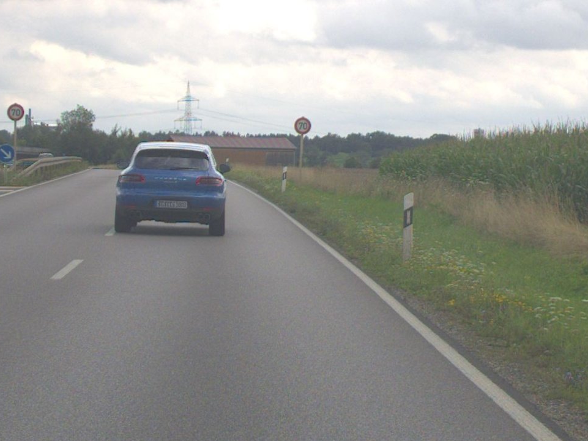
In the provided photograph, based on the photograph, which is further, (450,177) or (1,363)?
(450,177)

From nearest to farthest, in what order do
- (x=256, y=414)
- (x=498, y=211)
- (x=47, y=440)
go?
(x=47, y=440) < (x=256, y=414) < (x=498, y=211)

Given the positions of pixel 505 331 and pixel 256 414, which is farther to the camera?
pixel 505 331

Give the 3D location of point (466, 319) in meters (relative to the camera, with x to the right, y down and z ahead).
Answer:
(1.63, 0.93, 19.83)

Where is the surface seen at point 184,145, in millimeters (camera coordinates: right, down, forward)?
(-1851, -1259, 35472)

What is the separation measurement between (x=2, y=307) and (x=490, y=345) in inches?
194

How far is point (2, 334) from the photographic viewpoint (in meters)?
16.6

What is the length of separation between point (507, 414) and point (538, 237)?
23.3m

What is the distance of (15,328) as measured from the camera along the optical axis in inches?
680

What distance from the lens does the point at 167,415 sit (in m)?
11.9

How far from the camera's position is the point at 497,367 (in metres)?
15.0

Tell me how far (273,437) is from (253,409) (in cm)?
113

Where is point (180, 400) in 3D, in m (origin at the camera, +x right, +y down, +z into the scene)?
(-0.69, 1.08, 12.75)

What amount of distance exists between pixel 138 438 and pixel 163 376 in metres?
2.96

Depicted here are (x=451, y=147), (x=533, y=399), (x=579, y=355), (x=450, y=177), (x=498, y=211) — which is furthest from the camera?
(x=451, y=147)

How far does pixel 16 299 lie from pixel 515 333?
5.30m

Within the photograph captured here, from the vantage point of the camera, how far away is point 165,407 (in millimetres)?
12329

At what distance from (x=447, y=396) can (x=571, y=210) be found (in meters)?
23.0

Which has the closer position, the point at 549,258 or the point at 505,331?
the point at 505,331

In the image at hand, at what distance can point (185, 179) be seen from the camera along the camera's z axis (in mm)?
34974

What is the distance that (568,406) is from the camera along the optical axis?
1309cm

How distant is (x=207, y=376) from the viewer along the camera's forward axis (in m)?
14.0

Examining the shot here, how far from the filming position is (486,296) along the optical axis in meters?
21.9
